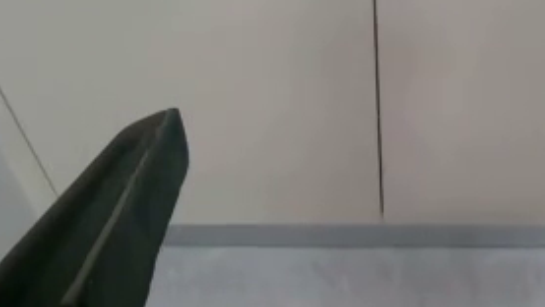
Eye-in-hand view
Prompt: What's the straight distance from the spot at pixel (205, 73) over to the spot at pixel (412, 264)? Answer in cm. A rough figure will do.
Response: around 41cm

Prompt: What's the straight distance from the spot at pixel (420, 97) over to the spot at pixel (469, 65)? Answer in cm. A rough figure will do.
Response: around 6cm

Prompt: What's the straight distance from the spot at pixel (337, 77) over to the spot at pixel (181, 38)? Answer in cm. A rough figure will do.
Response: around 16cm

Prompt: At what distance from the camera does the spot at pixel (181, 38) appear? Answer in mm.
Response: around 648mm

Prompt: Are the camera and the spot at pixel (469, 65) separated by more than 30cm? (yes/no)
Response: yes

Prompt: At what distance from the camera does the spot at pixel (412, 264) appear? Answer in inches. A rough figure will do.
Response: around 35in

